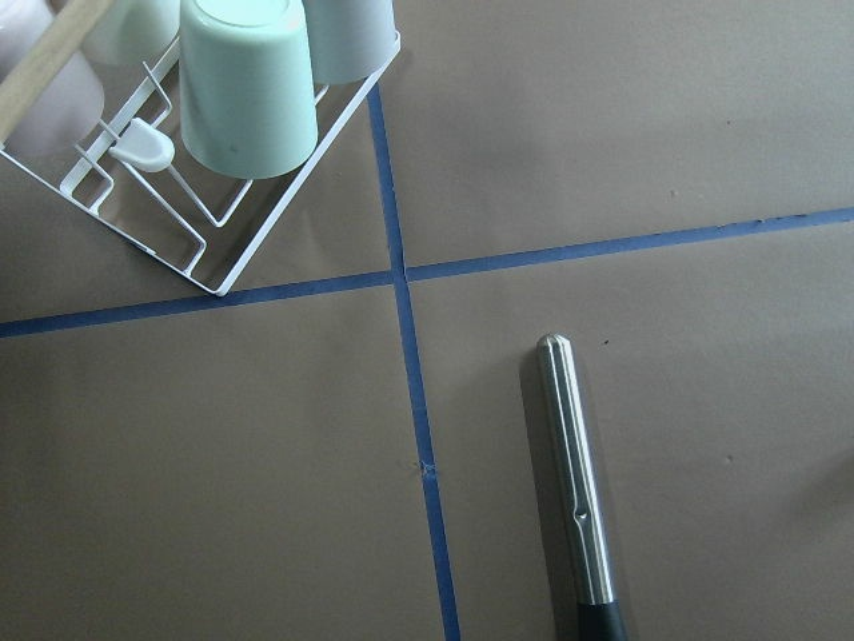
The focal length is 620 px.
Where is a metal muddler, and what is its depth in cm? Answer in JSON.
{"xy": [601, 620], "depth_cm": 38.6}
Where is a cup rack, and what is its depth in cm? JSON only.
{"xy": [227, 227], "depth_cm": 43.1}
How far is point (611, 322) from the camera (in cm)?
43.7
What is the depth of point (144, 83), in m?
0.43
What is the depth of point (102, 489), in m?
0.41
